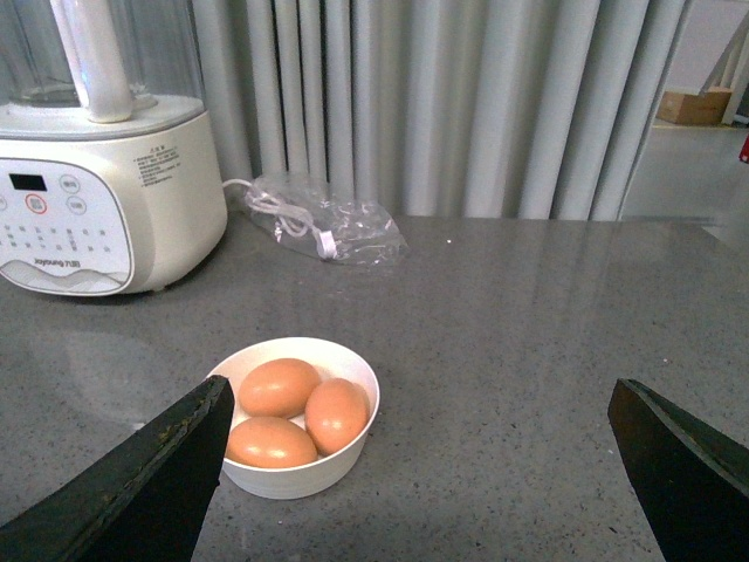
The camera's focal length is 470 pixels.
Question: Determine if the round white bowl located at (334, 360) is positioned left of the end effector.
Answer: yes

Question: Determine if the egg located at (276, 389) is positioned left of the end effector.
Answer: yes

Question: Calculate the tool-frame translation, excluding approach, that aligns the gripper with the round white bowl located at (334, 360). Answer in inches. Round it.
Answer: 2 in to the left and 6 in down

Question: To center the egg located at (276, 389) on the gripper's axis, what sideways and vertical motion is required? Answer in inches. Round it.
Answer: 3 in to the left and 6 in down

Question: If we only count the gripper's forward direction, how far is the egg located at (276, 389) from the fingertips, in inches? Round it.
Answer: 7 in

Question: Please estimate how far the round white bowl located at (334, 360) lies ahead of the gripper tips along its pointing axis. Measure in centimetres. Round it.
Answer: 20 cm

